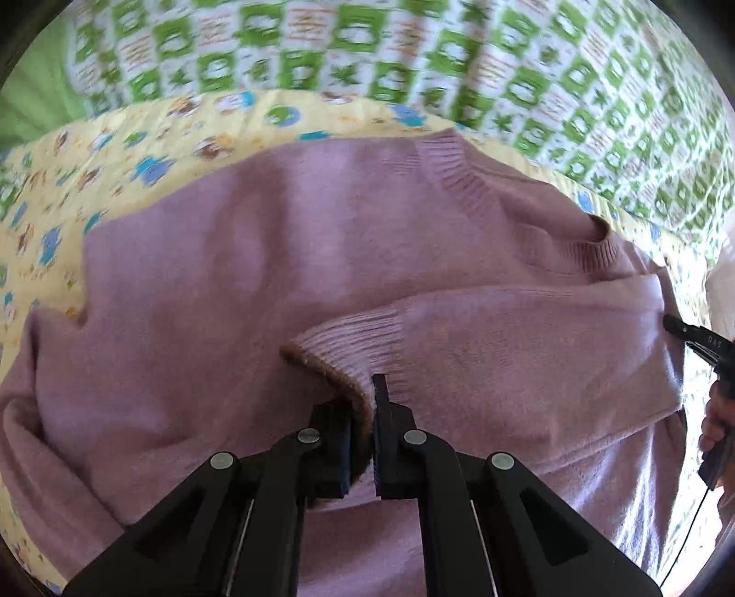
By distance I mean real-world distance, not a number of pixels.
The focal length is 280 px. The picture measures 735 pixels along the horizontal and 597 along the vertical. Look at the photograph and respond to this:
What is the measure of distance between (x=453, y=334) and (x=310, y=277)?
0.234ft

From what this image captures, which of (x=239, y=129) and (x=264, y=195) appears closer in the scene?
(x=264, y=195)

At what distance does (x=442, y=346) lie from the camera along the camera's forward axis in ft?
0.417

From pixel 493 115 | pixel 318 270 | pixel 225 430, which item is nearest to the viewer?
pixel 225 430

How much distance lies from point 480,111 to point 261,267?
21.7cm

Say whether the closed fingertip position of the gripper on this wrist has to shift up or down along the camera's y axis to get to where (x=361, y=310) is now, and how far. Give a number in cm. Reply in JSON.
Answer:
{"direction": "up", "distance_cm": 3.4}

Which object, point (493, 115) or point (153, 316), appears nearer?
point (153, 316)

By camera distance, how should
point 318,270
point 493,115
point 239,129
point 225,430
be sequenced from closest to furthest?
point 225,430, point 318,270, point 239,129, point 493,115

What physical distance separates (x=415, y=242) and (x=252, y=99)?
0.549 ft

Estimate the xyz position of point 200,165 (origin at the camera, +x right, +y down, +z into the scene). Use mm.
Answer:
(-103, -91, 143)

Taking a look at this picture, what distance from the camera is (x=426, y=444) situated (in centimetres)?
7.3

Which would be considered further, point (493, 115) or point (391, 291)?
point (493, 115)

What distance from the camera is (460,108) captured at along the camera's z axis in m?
0.183

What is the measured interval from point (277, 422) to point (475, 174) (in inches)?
6.93

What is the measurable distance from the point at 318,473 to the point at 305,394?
4.3 centimetres

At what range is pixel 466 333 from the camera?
13.2 centimetres

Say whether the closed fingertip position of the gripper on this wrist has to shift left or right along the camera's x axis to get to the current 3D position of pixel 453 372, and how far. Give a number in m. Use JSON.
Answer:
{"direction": "right", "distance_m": 0.043}

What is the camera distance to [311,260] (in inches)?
4.87

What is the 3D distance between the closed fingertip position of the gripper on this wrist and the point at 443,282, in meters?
0.063

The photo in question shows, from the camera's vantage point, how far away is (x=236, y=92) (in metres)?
0.161

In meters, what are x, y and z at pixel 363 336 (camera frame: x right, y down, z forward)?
(0.001, 0.012, 0.119)

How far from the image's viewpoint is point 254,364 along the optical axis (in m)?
0.108

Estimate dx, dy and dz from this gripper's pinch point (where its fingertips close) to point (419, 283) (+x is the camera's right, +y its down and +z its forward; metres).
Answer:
(0.028, -0.047, 0.004)

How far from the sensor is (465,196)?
153 millimetres

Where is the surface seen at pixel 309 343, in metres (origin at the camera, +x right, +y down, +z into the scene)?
(-0.021, 0.014, 0.110)

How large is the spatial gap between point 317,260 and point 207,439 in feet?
0.301

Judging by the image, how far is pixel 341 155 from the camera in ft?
0.477
